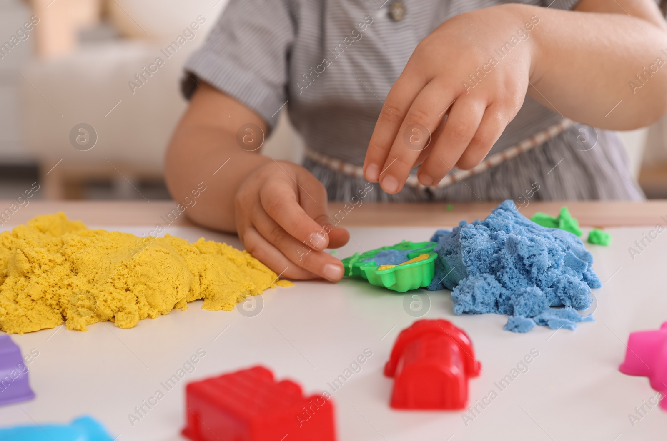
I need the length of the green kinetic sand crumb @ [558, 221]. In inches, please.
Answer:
1.4
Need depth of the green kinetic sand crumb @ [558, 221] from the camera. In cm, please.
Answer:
59.8
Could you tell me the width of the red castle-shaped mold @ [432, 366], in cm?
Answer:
4.2
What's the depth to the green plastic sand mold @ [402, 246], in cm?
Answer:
54.7
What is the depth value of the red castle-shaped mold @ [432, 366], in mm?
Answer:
368
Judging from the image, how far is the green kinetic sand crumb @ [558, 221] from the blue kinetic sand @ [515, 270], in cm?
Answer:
14.2
